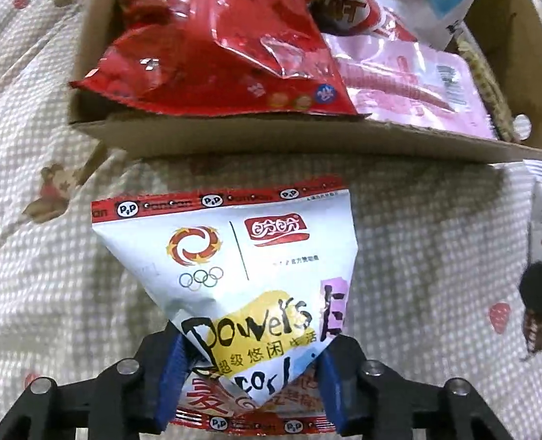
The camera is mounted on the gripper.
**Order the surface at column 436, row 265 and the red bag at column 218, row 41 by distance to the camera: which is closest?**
The nearer one is the red bag at column 218, row 41.

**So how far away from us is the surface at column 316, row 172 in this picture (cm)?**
Its depth is about 17.7 cm.

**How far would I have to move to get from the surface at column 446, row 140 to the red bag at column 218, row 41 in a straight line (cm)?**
Estimated: 10.4 cm.

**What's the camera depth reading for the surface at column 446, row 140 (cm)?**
Roughly 11.8 cm from the viewpoint.

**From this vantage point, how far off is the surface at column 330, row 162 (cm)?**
18.0 cm, roughly.

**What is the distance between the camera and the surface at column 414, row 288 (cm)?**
16.2 cm, roughly.

